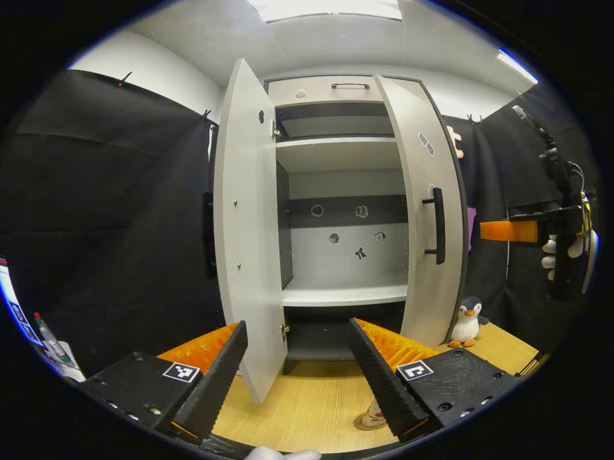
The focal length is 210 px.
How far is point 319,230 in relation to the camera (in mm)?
735

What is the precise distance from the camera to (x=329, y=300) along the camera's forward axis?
472 mm

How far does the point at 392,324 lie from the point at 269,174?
2.184 ft

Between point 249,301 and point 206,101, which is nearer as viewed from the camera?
point 249,301

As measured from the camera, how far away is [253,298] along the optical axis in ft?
0.982

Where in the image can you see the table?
[304, 409]

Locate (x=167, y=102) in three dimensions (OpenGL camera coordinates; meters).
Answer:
(-0.692, 0.739, -0.657)

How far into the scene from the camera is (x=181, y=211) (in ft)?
2.935

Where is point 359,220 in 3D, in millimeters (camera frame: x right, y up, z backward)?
(188, 38, -722)

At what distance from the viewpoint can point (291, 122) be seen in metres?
0.573

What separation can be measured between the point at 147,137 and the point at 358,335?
1055 millimetres

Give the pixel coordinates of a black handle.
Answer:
(440, 226)

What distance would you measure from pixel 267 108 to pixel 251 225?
0.327 meters

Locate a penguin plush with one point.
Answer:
(467, 322)

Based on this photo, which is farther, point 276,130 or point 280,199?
point 280,199

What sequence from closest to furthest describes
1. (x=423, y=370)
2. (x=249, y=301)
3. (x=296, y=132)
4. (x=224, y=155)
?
(x=423, y=370), (x=224, y=155), (x=249, y=301), (x=296, y=132)

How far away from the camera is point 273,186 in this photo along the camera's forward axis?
452 millimetres

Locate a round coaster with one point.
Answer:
(363, 423)

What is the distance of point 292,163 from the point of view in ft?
2.016

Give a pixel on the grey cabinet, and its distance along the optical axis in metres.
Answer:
(336, 92), 0.453 metres

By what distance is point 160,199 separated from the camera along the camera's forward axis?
2.497 ft

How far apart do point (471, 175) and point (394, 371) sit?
1181 millimetres
